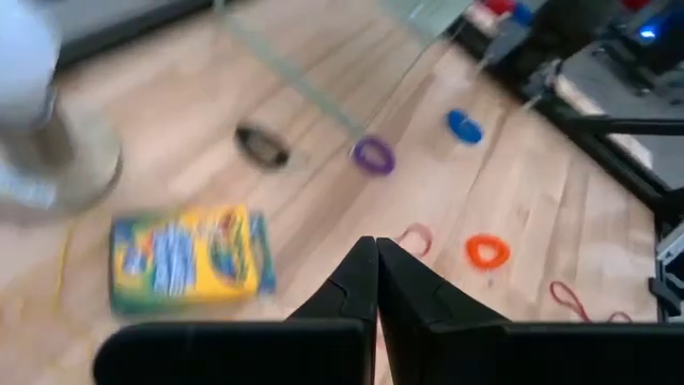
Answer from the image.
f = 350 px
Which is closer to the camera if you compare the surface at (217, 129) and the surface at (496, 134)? the surface at (217, 129)
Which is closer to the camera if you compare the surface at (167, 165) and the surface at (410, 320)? the surface at (410, 320)
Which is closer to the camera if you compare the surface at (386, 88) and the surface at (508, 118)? the surface at (386, 88)
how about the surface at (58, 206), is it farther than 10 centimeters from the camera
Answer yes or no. yes
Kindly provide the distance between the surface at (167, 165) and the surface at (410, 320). approx. 30.1 centimeters
